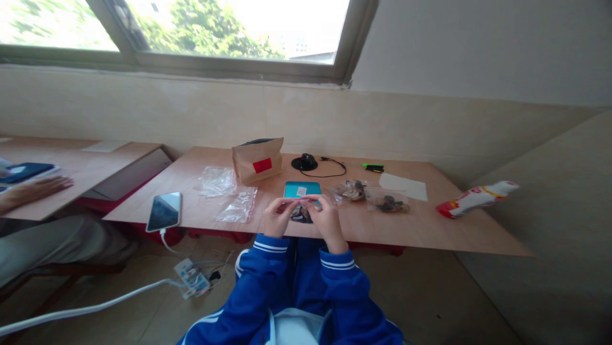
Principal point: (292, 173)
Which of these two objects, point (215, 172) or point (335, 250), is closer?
point (335, 250)

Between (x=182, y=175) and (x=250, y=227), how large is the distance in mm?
413

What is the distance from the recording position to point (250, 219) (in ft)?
1.537

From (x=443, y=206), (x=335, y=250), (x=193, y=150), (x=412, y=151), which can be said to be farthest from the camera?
(x=193, y=150)

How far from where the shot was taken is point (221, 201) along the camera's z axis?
20.35 inches

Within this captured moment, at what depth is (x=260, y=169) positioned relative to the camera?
1.809ft

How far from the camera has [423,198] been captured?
0.565m

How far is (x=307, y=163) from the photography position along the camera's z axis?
27.64 inches

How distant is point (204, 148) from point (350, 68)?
2.496 feet

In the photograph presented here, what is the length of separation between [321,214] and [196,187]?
0.485 metres

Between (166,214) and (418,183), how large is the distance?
924 mm

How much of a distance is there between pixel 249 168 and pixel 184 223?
11.41 inches

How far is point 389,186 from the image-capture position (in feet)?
2.013

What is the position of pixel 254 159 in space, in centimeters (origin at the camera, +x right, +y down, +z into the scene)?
(-12.2, -6.0, 49.3)

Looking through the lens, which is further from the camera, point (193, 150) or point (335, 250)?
point (193, 150)

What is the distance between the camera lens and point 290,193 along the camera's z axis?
53.5 cm

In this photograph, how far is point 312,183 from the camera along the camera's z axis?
1.890 feet

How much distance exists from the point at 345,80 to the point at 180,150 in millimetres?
882

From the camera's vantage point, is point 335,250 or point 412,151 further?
point 412,151

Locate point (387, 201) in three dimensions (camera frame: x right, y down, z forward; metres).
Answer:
(0.324, 0.126, 0.517)

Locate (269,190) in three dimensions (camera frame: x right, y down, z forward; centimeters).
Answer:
(-8.6, 8.5, 57.4)

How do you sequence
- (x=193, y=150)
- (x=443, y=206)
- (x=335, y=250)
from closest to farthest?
(x=335, y=250) < (x=443, y=206) < (x=193, y=150)

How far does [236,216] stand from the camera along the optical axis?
0.474 m
